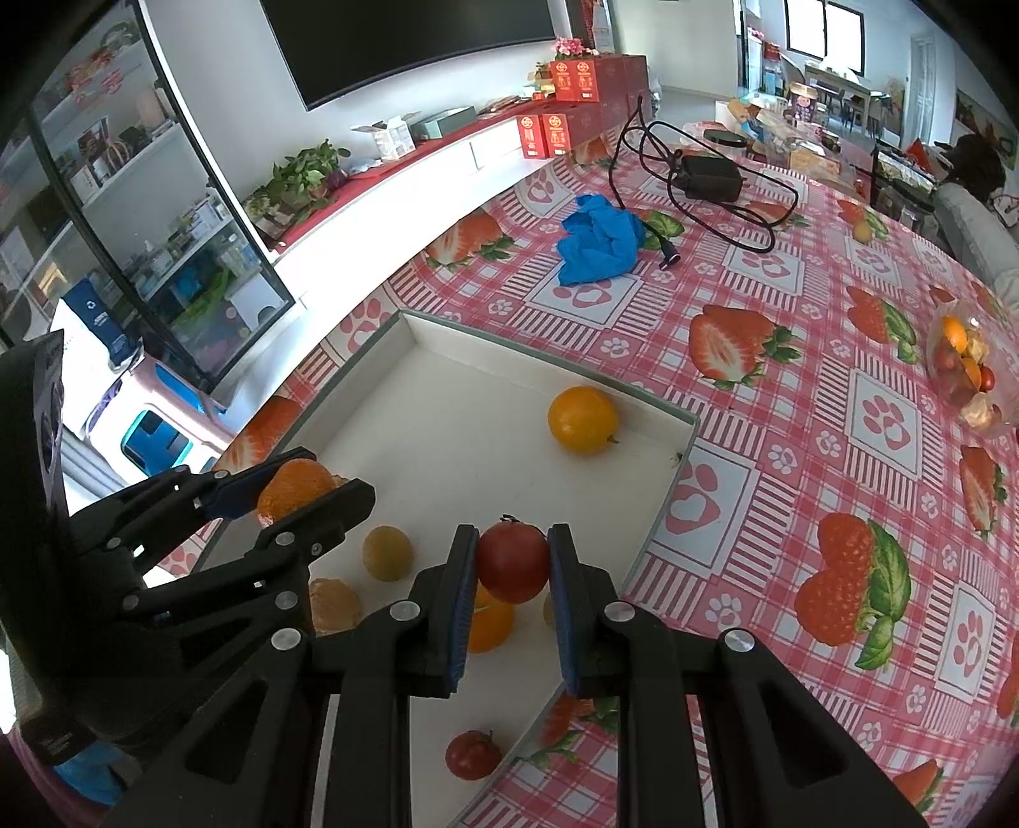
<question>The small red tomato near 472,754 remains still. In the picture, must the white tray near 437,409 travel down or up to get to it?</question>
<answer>down</answer>
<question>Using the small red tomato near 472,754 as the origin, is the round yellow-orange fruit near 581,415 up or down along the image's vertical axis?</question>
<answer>up</answer>
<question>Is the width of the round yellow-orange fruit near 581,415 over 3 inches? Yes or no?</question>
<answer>no</answer>
